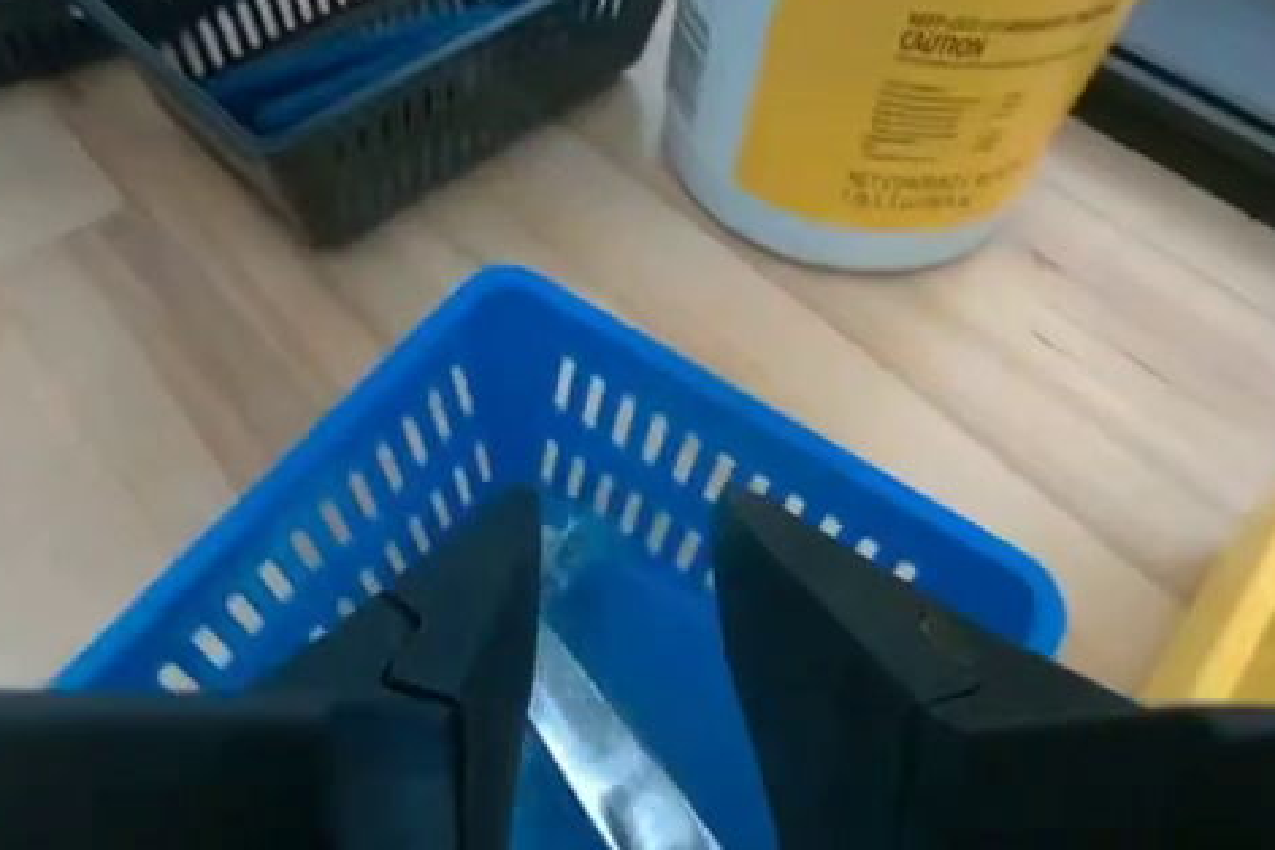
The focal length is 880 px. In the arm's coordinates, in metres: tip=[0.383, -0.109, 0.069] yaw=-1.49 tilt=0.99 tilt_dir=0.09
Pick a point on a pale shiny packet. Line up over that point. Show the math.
Pale shiny packet: pixel (596, 743)
Going straight down, the gripper lands at: (615, 697)
Offset right in the picture ~ -0.005 m
Offset up in the picture ~ -0.011 m
Picture right, in the arm's axes = (cos(yaw), sin(yaw)) = (cos(-1.49), sin(-1.49)) = (0.081, -0.997)
Picture up, in the arm's axes = (-sin(yaw), cos(yaw)) = (0.997, 0.081)
Move = offset right * picture right + offset up * picture up = -0.005 * (0.081, -0.997) + (-0.011) * (0.997, 0.081) = (-0.011, 0.004) m
Target = tip + move = (0.383, -0.109) + (-0.011, 0.004) = (0.372, -0.105) m
Length of the move = sqrt((-0.011)**2 + 0.004**2) = 0.012 m
Lined up to begin with (within 0.02 m)? 0.012 < 0.02, so yes
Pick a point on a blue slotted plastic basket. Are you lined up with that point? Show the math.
Blue slotted plastic basket: pixel (512, 318)
Going straight down, the gripper lands at: (615, 697)
Offset right in the picture ~ -0.021 m
Offset up in the picture ~ 0.056 m
Picture right, in the arm's axes = (cos(yaw), sin(yaw)) = (cos(-1.49), sin(-1.49)) = (0.081, -0.997)
Picture up, in the arm's axes = (-sin(yaw), cos(yaw)) = (0.997, 0.081)
Move = offset right * picture right + offset up * picture up = -0.021 * (0.081, -0.997) + 0.056 * (0.997, 0.081) = (0.054, 0.025) m
Target = tip + move = (0.383, -0.109) + (0.054, 0.025) = (0.437, -0.084) m
Length of the move = sqrt(0.054**2 + 0.025**2) = 0.060 m
Lined up (within 0.02 m)? 0.060 >= 0.02, so no
